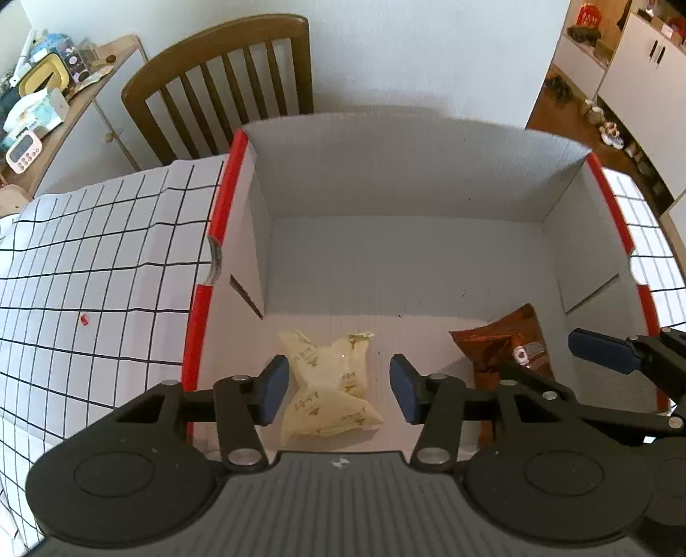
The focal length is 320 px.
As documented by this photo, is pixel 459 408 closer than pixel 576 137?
Yes

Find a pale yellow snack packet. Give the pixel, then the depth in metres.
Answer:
(329,385), 0.187 metres

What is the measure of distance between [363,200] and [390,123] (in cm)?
8.0

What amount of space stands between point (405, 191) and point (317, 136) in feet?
0.29

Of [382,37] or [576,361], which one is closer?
[576,361]

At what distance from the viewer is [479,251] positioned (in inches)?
10.61

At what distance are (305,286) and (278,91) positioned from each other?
0.69 metres

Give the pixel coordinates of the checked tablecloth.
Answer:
(94,265)

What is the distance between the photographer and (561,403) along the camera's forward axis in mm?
72

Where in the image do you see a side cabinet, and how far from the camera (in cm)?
(100,150), 52.0 cm

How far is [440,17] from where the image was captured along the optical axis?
2.085 feet

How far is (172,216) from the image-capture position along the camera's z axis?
304mm

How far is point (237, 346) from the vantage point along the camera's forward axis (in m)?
0.19

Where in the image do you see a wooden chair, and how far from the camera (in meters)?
(222,86), 0.646 meters

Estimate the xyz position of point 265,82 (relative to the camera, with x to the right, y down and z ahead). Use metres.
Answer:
(-0.190, -0.523, 0.692)

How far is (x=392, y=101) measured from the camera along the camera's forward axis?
93.3 centimetres

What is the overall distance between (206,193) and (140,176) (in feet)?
0.39

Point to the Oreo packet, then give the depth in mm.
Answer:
[510,342], 186 mm

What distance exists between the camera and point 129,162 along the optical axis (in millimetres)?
642

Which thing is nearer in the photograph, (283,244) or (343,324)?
(343,324)

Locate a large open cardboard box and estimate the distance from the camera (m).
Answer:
[398, 180], 0.244 m

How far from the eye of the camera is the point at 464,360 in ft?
0.76

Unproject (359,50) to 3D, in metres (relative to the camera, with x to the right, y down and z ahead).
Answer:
(0.058, -0.685, 0.753)
